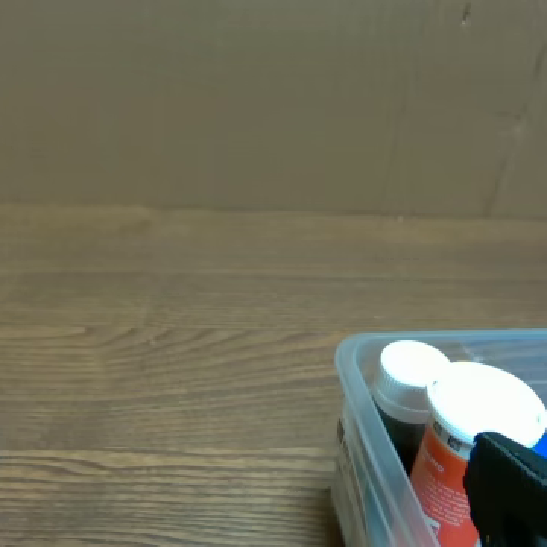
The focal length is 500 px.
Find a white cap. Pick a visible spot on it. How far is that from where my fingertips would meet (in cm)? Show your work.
Where the fingertips would meet: pixel (225, 449), depth ≈ 9.5 cm
White cap: pixel (412, 359), depth ≈ 20.4 cm
Forward = object depth - fingertip depth = 20.4 - 9.5 = 10.9 cm
Right of the fingertips ≈ 7.7 cm
Down from the fingertips ≈ 0.1 cm
Distance = sqrt(forward^2 + right^2 + down^2) = sqrt(10.9^2 + 7.7^2 + 0.1^2) = 13.3 cm
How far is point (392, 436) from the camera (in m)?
0.20
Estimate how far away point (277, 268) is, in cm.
49.9
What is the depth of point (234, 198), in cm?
62.2
